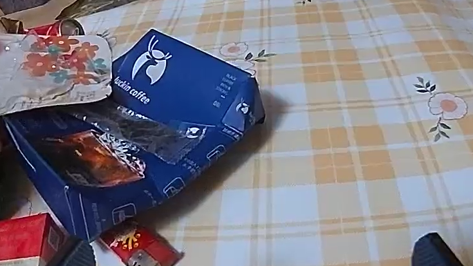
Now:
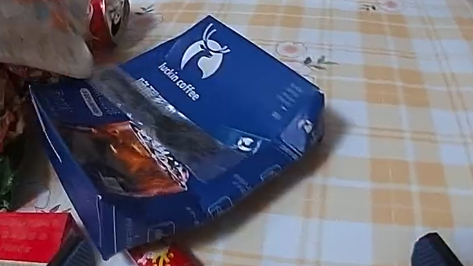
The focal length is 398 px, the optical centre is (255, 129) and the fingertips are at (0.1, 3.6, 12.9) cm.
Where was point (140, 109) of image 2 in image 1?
[103, 118]
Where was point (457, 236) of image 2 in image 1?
[400, 185]
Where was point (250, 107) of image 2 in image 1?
[195, 101]
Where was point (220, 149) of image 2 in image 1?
[171, 140]
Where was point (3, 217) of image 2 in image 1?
out of view
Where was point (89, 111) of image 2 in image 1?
[56, 126]
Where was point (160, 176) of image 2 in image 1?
[120, 169]
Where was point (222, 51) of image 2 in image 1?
[166, 57]
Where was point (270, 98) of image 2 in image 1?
[211, 91]
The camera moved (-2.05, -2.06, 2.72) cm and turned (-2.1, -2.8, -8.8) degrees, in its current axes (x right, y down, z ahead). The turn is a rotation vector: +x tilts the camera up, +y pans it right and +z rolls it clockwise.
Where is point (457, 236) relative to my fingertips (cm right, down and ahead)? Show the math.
In image 1: (400, 185)
Lens distortion: too large to triangulate
Depth ≈ 19.4 cm
Right of the camera ≈ 11.2 cm
Down from the camera ≈ 5.9 cm
From the fingertips = (right, down, depth) - fingertips = (11.2, 5.9, 19.4) - (0.1, 3.6, 12.9) = (11.1, 2.3, 6.5) cm
Would the fingertips close on that exact spot? no
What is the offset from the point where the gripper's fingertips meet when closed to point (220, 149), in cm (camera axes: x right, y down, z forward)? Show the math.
In image 1: (171, 140)
Lens distortion: small
Without the rotation = (171, 140) rotated by (2.1, 2.8, 8.8) degrees = (191, 114)
Disparity in y = 114 - 149 = -35 px
Pixels from centre = 114 - 129 = -15 px
Depth = (focal length × move down - pixels from centre × move ahead) / disparity = (398 × (-2.06) - (-15) × 2.72) / (-35) = (-819.88 - (-40.8)) / (-35) = -779.08 / (-35) = 22.3 cm
Right of the camera = (x - centre x) × depth / focal length = (220 - 255) × 22.3 / 398 = -2.0 cm
Down from the camera = (y - centre y) × depth / focal length = (149 - 129) × 22.3 / 398 = 1.1 cm
From the fingertips = (right, down, depth) - fingertips = (-2.0, 1.1, 22.3) - (0.1, 3.6, 12.9) = (-2.1, -2.5, 9.4) cm
Would the fingertips close on that exact spot? no
